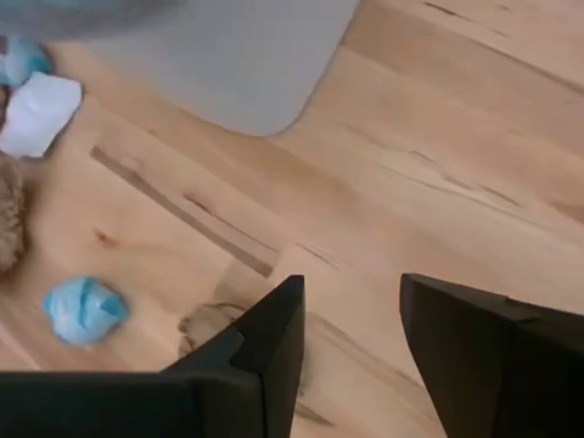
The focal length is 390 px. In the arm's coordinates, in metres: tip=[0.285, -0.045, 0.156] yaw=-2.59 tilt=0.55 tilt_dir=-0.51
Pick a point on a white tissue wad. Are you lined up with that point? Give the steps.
White tissue wad: at (44, 101)
Going straight down, the gripper lands at: (400, 275)
Offset right in the image: about -0.309 m
Offset up in the image: about 0.152 m
Image right, in the arm's axes = (cos(yaw), sin(yaw)) = (cos(-2.59), sin(-2.59)) = (-0.852, -0.524)
Image up, in the arm's axes = (-sin(yaw), cos(yaw)) = (0.524, -0.852)
Move = offset right * image right + offset up * image up = -0.309 * (-0.852, -0.524) + 0.152 * (0.524, -0.852) = (0.343, 0.032) m
Target = tip + move = (0.285, -0.045) + (0.343, 0.032) = (0.628, -0.013) m
Length of the move = sqrt(0.343^2 + 0.032^2) = 0.344 m
Lined up (within 0.02 m)? 0.344 >= 0.02, so no
